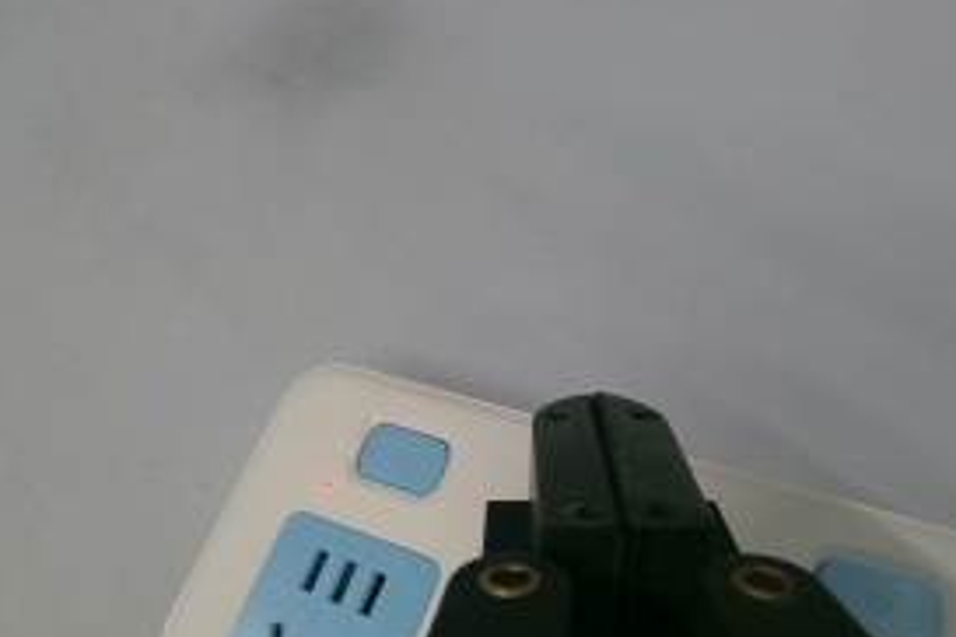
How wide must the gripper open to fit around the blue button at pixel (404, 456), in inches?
0.4 inches

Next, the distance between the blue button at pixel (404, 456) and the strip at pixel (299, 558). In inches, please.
1.0 inches

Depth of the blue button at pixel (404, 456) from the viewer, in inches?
5.6 inches

